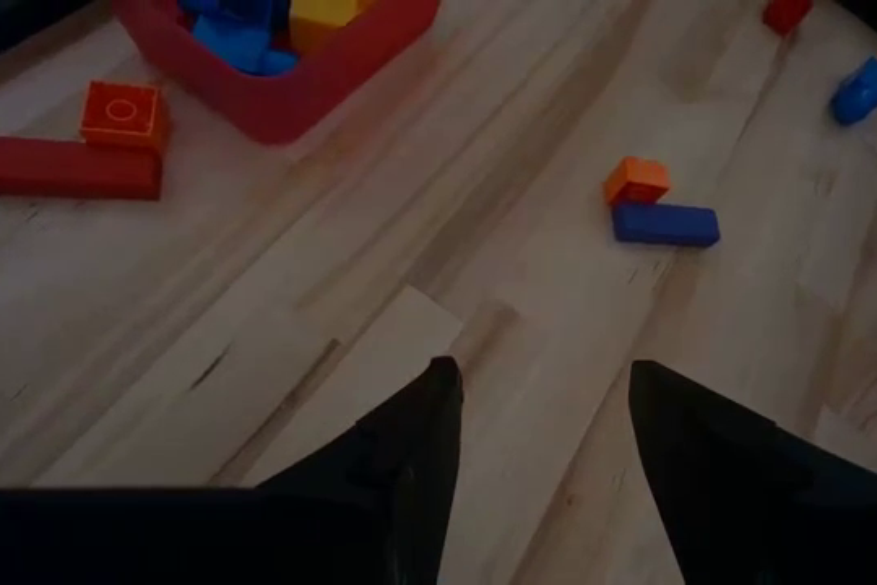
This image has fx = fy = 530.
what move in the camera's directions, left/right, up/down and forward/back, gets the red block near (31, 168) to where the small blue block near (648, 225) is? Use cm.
right: 32.8 centimeters; down: 1.5 centimeters; forward: 9.7 centimeters

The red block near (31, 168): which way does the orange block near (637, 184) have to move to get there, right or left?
left

